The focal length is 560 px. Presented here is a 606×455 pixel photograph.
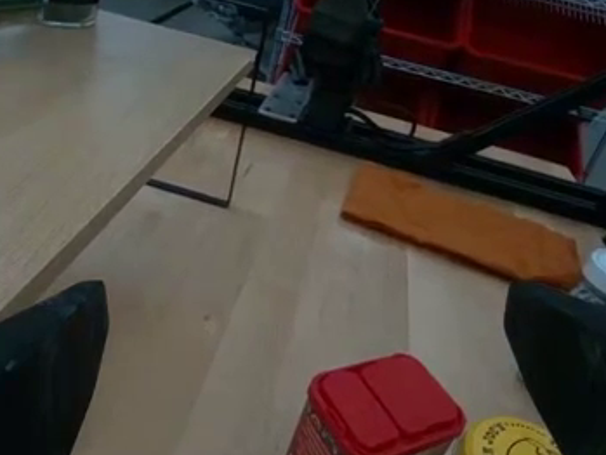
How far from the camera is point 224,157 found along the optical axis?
614 mm

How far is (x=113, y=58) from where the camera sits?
36.1cm

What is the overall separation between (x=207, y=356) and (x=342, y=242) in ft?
0.661

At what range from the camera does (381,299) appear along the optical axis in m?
0.463

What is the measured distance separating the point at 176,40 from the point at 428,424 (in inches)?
12.78

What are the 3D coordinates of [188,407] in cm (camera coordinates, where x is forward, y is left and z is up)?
(32.6, 6.7, -10.5)

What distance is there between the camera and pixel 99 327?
0.103 meters

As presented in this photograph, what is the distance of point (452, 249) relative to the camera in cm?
54.6

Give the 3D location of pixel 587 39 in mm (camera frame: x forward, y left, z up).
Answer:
(2026, -995, 663)

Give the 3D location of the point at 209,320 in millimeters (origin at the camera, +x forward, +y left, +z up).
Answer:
(393, 66, -65)

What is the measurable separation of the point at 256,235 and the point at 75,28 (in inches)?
8.74

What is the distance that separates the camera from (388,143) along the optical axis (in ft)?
2.308

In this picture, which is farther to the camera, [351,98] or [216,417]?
[351,98]

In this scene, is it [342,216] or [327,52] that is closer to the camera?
[342,216]

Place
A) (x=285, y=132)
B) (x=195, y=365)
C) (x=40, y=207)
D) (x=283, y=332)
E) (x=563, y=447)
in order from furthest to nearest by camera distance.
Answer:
(x=285, y=132) → (x=283, y=332) → (x=195, y=365) → (x=40, y=207) → (x=563, y=447)

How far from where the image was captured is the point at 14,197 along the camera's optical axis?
0.206 m

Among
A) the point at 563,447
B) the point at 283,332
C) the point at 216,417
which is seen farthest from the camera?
the point at 283,332

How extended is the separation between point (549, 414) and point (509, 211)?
60.5cm

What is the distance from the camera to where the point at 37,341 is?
7.7cm

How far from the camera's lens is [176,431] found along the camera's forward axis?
0.311m

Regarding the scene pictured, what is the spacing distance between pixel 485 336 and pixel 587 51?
1.915m

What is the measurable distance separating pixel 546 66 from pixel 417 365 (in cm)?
202.5

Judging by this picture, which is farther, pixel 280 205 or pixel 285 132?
pixel 285 132
